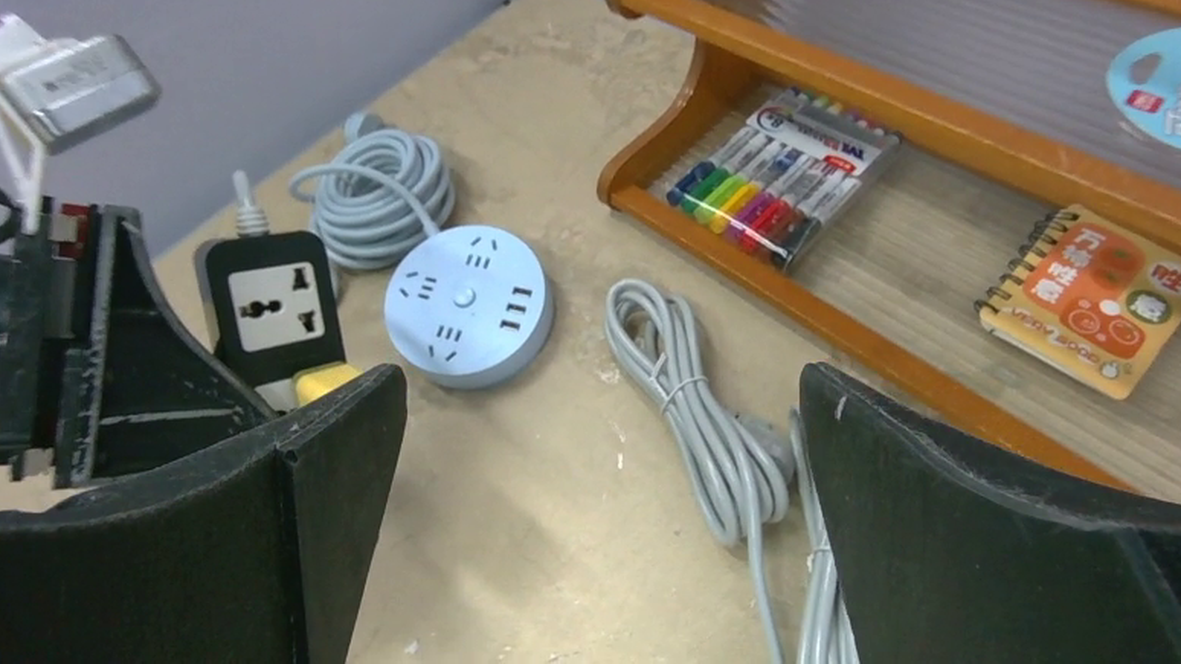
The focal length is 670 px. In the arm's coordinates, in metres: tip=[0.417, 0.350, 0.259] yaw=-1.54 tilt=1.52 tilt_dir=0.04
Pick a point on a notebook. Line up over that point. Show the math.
Notebook: pixel (1094, 298)
Going straight down, the gripper lands at: (688, 606)
Gap right in the picture ≈ 0.239 m
Gap up in the picture ≈ 0.142 m
Picture right, in the arm's axes = (cos(yaw), sin(yaw)) = (cos(-1.54), sin(-1.54)) = (0.031, -1.000)
Picture up, in the arm's axes = (-sin(yaw), cos(yaw)) = (1.000, 0.031)
Move = gap right × picture right + gap up × picture up = 0.239 × (0.031, -1.000) + 0.142 × (1.000, 0.031) = (0.149, -0.235) m
Goal = tip + move = (0.417, 0.350) + (0.149, -0.235) = (0.566, 0.115) m
Distance to move = √(0.149² + (-0.235)²) = 0.278 m
Lined up already (within 0.02 m)? 0.278 ≥ 0.02, so no
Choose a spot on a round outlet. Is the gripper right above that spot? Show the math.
Round outlet: pixel (469, 306)
Going straight down, the gripper lands at: (688, 606)
Gap right in the picture ≈ -0.126 m
Gap up in the picture ≈ 0.178 m
Picture right, in the arm's axes = (cos(yaw), sin(yaw)) = (cos(-1.54), sin(-1.54)) = (0.031, -1.000)
Picture up, in the arm's axes = (-sin(yaw), cos(yaw)) = (1.000, 0.031)
Move = gap right × picture right + gap up × picture up = -0.126 × (0.031, -1.000) + 0.178 × (1.000, 0.031) = (0.174, 0.132) m
Goal = tip + move = (0.417, 0.350) + (0.174, 0.132) = (0.591, 0.482) m
Distance to move = √(0.174² + 0.132²) = 0.218 m
Lined up (within 0.02 m)? 0.218 ≥ 0.02, so no
